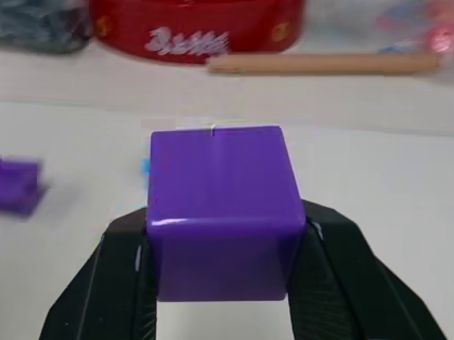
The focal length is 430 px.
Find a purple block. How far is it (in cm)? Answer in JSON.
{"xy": [222, 207], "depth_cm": 7.8}
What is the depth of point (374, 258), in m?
0.066
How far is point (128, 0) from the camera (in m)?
0.406
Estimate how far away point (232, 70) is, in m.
0.414
